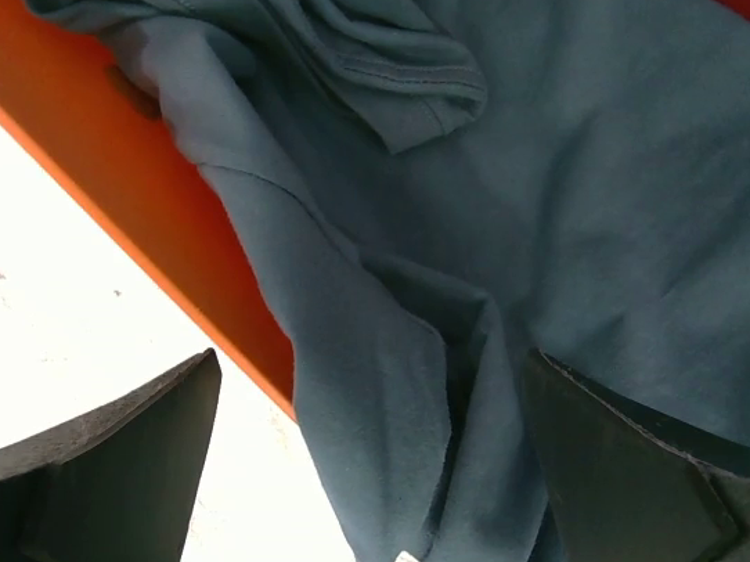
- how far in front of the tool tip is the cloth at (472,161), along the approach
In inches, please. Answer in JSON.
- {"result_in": 4.1}
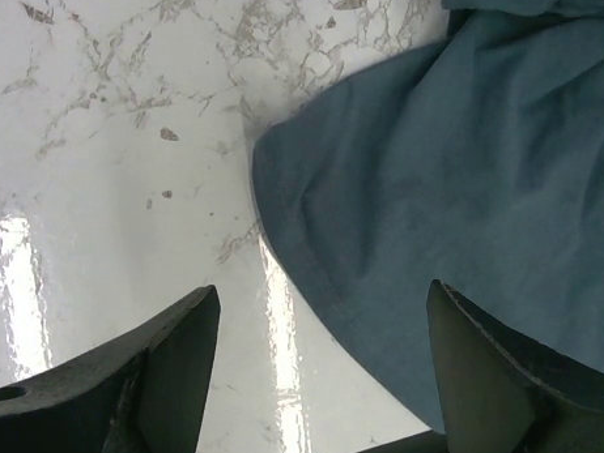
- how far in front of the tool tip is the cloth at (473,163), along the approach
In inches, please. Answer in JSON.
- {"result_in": 6.3}
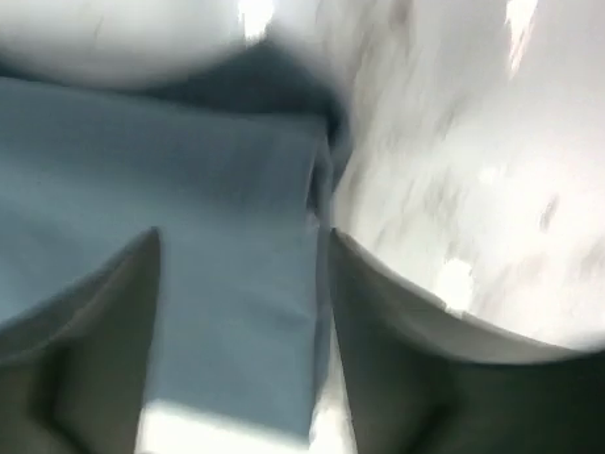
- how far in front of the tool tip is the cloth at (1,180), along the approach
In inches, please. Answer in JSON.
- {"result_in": 2.1}
